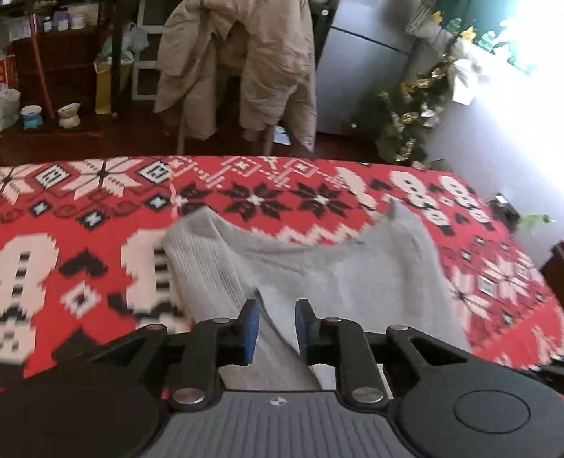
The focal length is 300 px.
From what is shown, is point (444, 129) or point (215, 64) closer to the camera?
point (215, 64)

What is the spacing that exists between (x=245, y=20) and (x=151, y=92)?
1032 mm

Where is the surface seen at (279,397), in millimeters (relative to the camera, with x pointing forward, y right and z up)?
(57, 0, -35)

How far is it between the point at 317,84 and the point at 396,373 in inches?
60.63

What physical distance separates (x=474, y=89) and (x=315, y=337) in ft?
4.751

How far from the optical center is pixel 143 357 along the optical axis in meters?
0.071

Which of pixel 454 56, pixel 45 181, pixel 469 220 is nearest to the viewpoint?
pixel 45 181

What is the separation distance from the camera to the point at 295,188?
36.1 cm

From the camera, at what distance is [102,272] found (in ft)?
0.694

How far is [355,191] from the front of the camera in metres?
0.392

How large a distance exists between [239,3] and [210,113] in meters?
0.427

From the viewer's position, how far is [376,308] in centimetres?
23.5

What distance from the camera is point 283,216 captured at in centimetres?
31.9

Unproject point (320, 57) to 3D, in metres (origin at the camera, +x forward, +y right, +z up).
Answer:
(1.300, 0.190, 0.834)

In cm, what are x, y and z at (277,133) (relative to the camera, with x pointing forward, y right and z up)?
(134.6, -2.1, 43.8)

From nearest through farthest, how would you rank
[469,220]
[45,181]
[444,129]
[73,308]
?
[73,308] < [45,181] < [469,220] < [444,129]

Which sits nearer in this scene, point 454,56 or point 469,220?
point 469,220

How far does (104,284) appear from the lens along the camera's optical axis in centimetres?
20.5

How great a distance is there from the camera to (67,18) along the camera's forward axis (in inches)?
36.86

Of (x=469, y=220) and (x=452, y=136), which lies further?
(x=452, y=136)

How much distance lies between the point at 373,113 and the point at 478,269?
4.347 feet

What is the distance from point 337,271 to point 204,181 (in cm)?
17.8

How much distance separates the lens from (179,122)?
42.22 inches
